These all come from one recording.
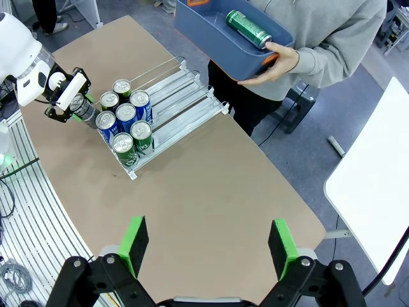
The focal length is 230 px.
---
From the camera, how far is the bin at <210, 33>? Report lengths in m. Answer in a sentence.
That's 0.499 m.

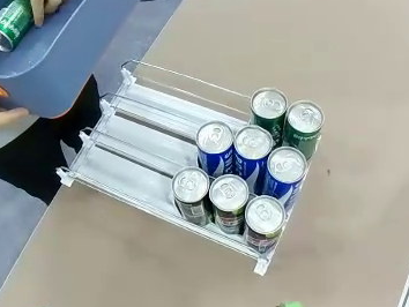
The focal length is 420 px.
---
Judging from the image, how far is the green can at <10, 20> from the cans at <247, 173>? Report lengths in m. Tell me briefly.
Looks like 0.396 m.

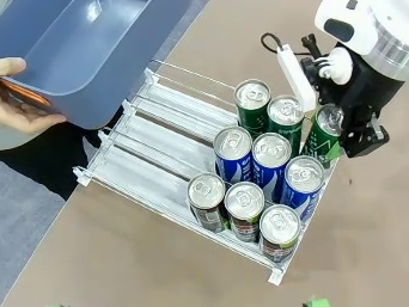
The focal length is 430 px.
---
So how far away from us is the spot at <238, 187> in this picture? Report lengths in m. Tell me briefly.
0.556 m.

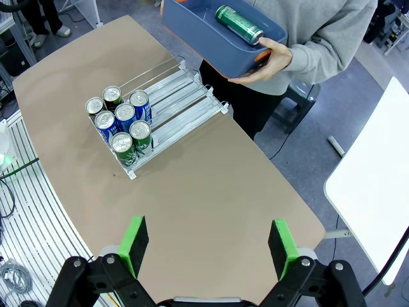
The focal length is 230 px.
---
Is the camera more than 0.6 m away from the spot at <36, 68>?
yes

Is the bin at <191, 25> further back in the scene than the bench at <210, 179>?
no

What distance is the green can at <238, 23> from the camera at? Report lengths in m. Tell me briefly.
Looks like 0.521 m.

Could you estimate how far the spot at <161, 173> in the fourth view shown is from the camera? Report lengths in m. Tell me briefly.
About 0.653 m.

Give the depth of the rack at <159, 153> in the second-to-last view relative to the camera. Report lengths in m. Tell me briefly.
About 0.726 m from the camera.

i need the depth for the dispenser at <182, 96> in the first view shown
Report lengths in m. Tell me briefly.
Roughly 0.743 m.

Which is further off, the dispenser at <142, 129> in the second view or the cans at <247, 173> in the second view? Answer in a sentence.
The farther one is the dispenser.

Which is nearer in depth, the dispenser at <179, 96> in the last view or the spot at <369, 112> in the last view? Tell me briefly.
The dispenser at <179, 96> in the last view, I think.

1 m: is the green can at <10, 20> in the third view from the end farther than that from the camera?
no

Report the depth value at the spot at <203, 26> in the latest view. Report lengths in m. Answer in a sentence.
The depth is 0.459 m.

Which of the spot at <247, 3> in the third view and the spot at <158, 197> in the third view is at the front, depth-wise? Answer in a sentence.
The spot at <158, 197> in the third view is closer to the camera.

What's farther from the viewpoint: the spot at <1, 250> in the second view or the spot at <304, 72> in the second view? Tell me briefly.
Farther: the spot at <1, 250> in the second view

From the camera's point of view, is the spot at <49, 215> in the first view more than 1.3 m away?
no

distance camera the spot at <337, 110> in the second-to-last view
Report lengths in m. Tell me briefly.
0.543 m.

